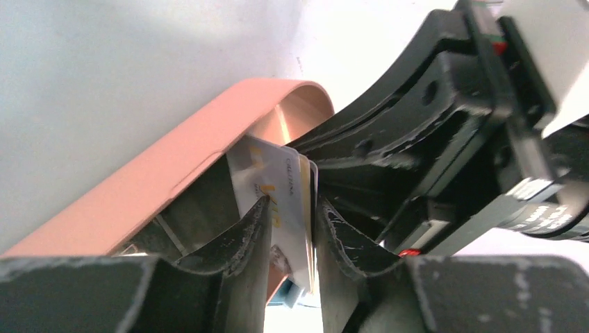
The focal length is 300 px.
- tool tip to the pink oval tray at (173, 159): 0.061 metres
